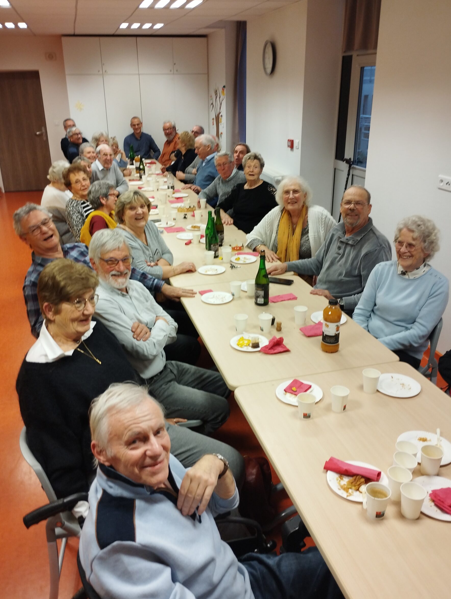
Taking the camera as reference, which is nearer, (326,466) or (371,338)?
(326,466)

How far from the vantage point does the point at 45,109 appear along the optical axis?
9590 millimetres

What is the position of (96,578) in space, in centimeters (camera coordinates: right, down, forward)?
(-30, 65, 111)

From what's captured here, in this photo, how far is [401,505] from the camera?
4.44 ft

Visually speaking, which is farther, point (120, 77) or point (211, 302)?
point (120, 77)

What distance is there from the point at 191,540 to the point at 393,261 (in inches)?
75.5

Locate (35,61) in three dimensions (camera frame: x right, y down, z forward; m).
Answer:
(-3.72, -4.65, 9.30)

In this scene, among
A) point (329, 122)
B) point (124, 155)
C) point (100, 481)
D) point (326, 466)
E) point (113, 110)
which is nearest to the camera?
point (100, 481)

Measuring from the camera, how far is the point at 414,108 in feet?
12.2

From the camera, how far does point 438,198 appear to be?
11.6 feet

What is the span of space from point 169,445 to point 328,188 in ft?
18.2

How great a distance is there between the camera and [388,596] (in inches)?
45.1

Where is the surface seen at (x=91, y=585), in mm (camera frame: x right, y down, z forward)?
(-325, 691, 1155)

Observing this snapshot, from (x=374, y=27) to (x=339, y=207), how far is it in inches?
83.6

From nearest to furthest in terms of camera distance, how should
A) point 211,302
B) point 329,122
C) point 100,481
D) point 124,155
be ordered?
point 100,481 < point 211,302 < point 329,122 < point 124,155

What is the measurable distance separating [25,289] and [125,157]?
18.9 feet

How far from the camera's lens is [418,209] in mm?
3773

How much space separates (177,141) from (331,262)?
4878mm

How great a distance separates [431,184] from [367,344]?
1.91 metres

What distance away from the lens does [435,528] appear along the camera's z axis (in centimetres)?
131

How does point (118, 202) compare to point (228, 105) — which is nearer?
point (118, 202)

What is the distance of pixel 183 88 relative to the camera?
378 inches

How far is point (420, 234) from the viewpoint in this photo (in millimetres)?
2409
